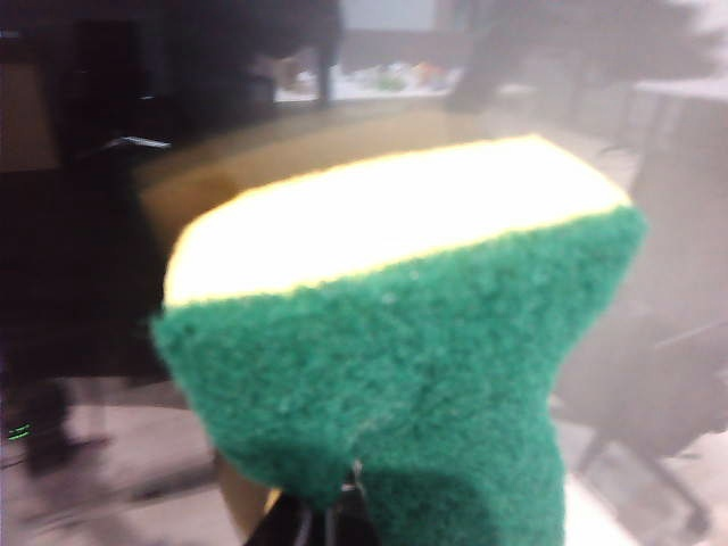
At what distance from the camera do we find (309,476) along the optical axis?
93 mm
